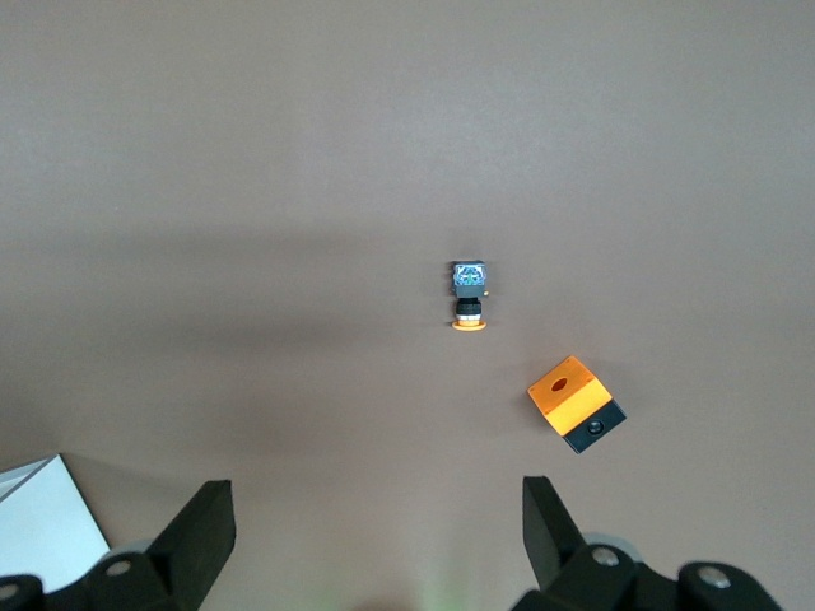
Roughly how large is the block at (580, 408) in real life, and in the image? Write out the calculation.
Actual size: about 9.3 cm
Opposite edges: (550, 370), (601, 436)
Apparent size = sqrt((601 - 550)^2 + (436 - 370)^2) = 83 px
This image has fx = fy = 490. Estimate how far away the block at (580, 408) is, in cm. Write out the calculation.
Depth = focal length * actual size / apparent size = 490 * 9.3 / 83 = 54.9 cm
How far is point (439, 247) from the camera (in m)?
0.563
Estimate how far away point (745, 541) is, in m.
0.683
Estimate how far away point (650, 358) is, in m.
0.607
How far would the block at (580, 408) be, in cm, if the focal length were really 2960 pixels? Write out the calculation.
Depth = focal length * actual size / apparent size = 2960 * 9.3 / 83 = 331.7 cm
